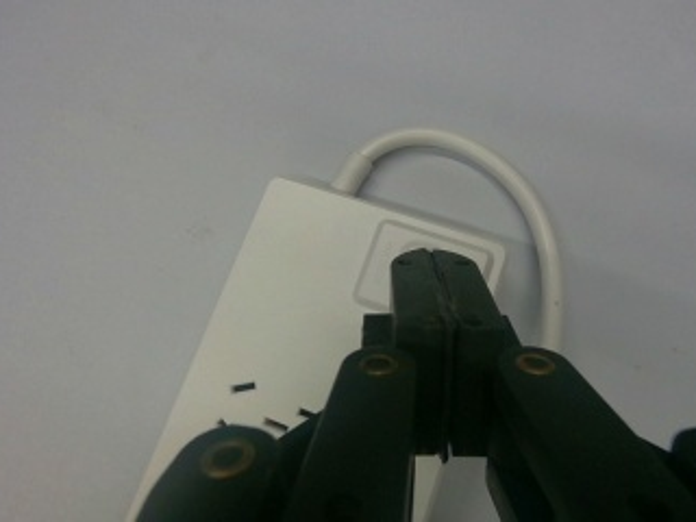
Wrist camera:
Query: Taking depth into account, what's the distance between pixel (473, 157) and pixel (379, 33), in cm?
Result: 7.1
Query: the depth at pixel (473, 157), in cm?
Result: 17.5
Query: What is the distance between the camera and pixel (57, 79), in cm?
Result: 22.6
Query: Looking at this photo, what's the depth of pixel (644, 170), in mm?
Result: 166
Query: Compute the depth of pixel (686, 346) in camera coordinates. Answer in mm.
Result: 150
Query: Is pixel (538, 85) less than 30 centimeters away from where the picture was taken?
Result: Yes.
